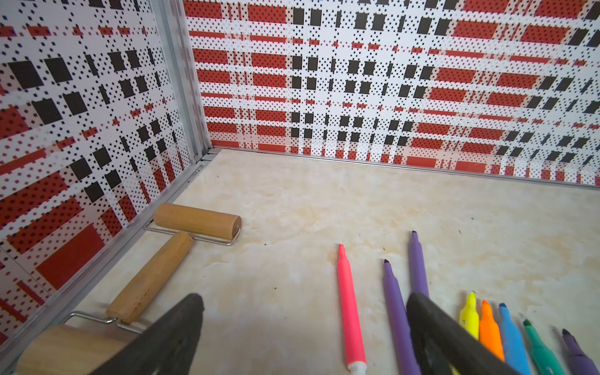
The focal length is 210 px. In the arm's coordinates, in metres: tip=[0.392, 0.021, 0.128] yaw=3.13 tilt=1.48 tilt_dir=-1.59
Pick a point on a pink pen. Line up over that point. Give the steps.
Pink pen: pixel (348, 308)
Spot straight below the gripper: below the picture
Gap right in the picture ≈ 0.048 m
Gap up in the picture ≈ 0.061 m
Picture right, in the arm's axes = (cos(yaw), sin(yaw)) = (cos(3.13), sin(3.13)) = (-1.000, 0.012)
Picture up, in the arm's axes = (-sin(yaw), cos(yaw)) = (-0.012, -1.000)
Move = gap right × picture right + gap up × picture up = 0.048 × (-1.000, 0.012) + 0.061 × (-0.012, -1.000) = (-0.049, -0.060) m
New position = tip + move = (0.392, 0.021) + (-0.049, -0.060) = (0.343, -0.039) m
Length of the move = √((-0.049)² + (-0.060)²) = 0.077 m
Lined up before moving (within 0.02 m)? 0.077 ≥ 0.02, so no
